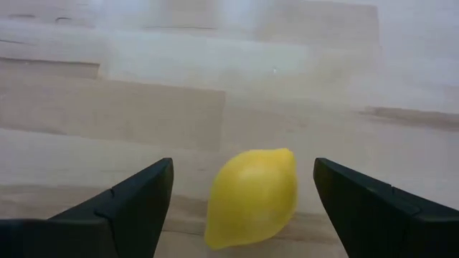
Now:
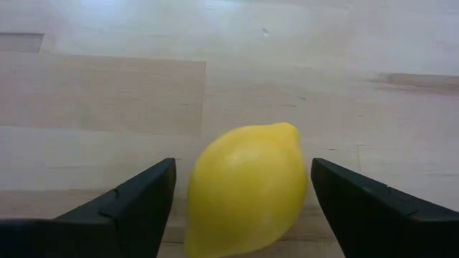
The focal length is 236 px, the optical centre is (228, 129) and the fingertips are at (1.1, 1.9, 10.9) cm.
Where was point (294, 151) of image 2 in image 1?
[290, 172]
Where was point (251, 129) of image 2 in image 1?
[258, 152]
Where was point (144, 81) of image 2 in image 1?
[176, 105]
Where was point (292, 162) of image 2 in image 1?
[288, 179]
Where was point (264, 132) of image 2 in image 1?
[267, 155]
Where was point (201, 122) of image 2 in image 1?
[220, 141]
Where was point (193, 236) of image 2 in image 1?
[211, 229]
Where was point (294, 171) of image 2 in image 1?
[288, 186]
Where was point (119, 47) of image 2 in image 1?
[157, 76]
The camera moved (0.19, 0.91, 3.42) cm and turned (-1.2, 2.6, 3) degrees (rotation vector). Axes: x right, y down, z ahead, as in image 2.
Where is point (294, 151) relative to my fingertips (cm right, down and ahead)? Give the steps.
In image 1: (290, 172)
Lens distortion: small
With the camera's turn undone = (290, 172) rotated by (1.2, -2.6, -3) degrees = (280, 163)
Disparity in x = 280 - 294 = -14 px
Pixels from centre = 280 - 228 = 52 px
Depth = (focal length * move right - pixels from centre * move ahead) / disparity = (236 * 0.19 - 52 * 3.42) / (-14) = (44.84 - 177.84) / (-14) = -133 / (-14) = 9.5 cm
Right of the camera = (x - centre x) * depth / focal length = (294 - 228) * 9.5 / 236 = 2.7 cm
Down from the camera = (y - centre y) * depth / focal length = (151 - 129) * 9.5 / 236 = 0.9 cm
From the fingertips = (right, down, depth) - fingertips = (2.7, 0.9, 9.5) - (1.1, 1.9, 10.9) = (1.6, -1.0, -1.4) cm
Between the fingers? maybe
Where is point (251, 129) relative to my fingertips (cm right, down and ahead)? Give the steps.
In image 1: (258, 152)
Lens distortion: small
With the camera's turn undone = (258, 152) rotated by (1.2, -2.6, -3) degrees = (248, 146)
Disparity in y = 146 - 129 = 17 px
Pixels from centre = 146 - 129 = 17 px
Depth = (focal length * move down - pixels from centre * move ahead) / disparity = (236 * 0.91 - 17 * 3.42) / 17 = (214.76 - 58.14) / 17 = 156.62 / 17 = 9.2 cm
Right of the camera = (x - centre x) * depth / focal length = (251 - 228) * 9.2 / 236 = 0.9 cm
Down from the camera = (y - centre y) * depth / focal length = (129 - 129) * 9.2 / 236 = 0.0 cm
From the fingertips = (right, down, depth) - fingertips = (0.9, 0.0, 9.2) - (1.1, 1.9, 10.9) = (-0.2, -1.9, -1.7) cm
Between the fingers? no
